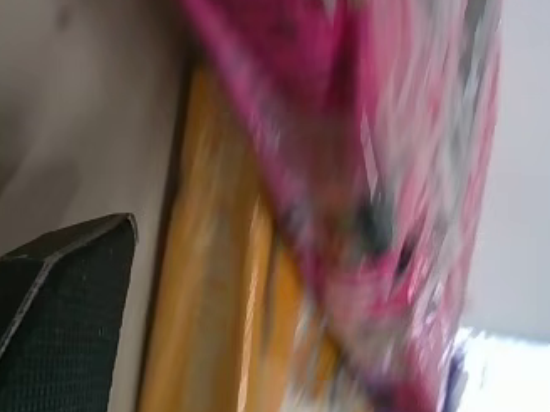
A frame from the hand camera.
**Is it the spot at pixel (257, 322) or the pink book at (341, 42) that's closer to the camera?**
The pink book at (341, 42)

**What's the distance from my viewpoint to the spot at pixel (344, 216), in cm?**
11.5 centimeters

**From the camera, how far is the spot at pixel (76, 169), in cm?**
11.2 centimeters

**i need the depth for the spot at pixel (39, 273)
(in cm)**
7.3 centimeters

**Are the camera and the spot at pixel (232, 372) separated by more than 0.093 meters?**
Yes

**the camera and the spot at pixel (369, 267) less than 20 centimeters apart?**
Yes

